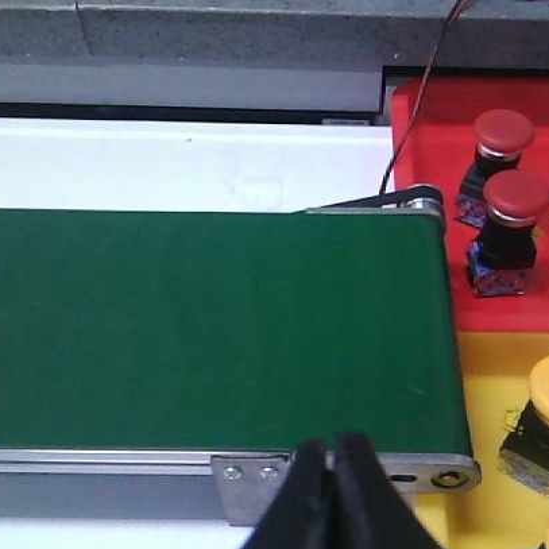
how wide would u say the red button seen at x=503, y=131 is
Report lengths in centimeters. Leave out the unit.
3.5
